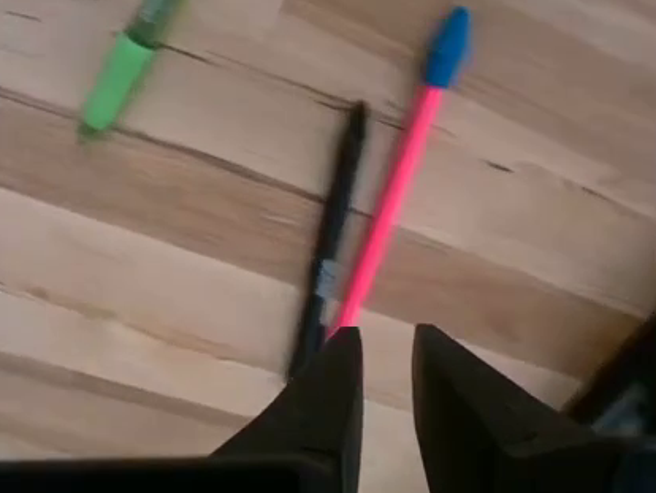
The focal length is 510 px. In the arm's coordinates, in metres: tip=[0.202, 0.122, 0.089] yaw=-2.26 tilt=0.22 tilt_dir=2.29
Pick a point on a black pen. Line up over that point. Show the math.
Black pen: pixel (333, 232)
Where the gripper would land: (372, 156)
Offset right in the image ~ -0.014 m
Offset up in the image ~ -0.031 m
Image right, in the arm's axes = (cos(yaw), sin(yaw)) = (cos(-2.26), sin(-2.26)) = (-0.636, -0.772)
Image up, in the arm's axes = (-sin(yaw), cos(yaw)) = (0.772, -0.636)
Move = offset right * image right + offset up * image up = -0.014 * (-0.636, -0.772) + (-0.031) * (0.772, -0.636) = (-0.015, 0.031) m
Target = tip + move = (0.202, 0.122) + (-0.015, 0.031) = (0.187, 0.153) m
Length of the move = sqrt((-0.015)**2 + 0.031**2) = 0.034 m
Lined up to begin with (within 0.02 m)? 0.034 >= 0.02, so no
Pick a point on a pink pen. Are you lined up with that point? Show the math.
Pink pen: pixel (396, 186)
Where the gripper would land: (372, 156)
Offset right in the image ~ 0.010 m
Offset up in the image ~ -0.011 m
Image right, in the arm's axes = (cos(yaw), sin(yaw)) = (cos(-2.26), sin(-2.26)) = (-0.636, -0.772)
Image up, in the arm's axes = (-sin(yaw), cos(yaw)) = (0.772, -0.636)
Move = offset right * image right + offset up * image up = 0.010 * (-0.636, -0.772) + (-0.011) * (0.772, -0.636) = (-0.015, -0.001) m
Target = tip + move = (0.202, 0.122) + (-0.015, -0.001) = (0.187, 0.121) m
Length of the move = sqrt((-0.015)**2 + (-0.001)**2) = 0.015 m
Lined up (within 0.02 m)? 0.015 < 0.02, so yes
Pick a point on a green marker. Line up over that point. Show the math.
Green marker: pixel (127, 59)
Where the gripper would land: (372, 156)
Offset right in the image ~ -0.082 m
Offset up in the image ~ 0.037 m
Image right, in the arm's axes = (cos(yaw), sin(yaw)) = (cos(-2.26), sin(-2.26)) = (-0.636, -0.772)
Image up, in the arm's axes = (-sin(yaw), cos(yaw)) = (0.772, -0.636)
Move = offset right * image right + offset up * image up = -0.082 * (-0.636, -0.772) + 0.037 * (0.772, -0.636) = (0.081, 0.040) m
Target = tip + move = (0.202, 0.122) + (0.081, 0.040) = (0.283, 0.162) m
Length of the move = sqrt(0.081**2 + 0.040**2) = 0.090 m
Lined up to begin with (within 0.02 m)? 0.090 >= 0.02, so no
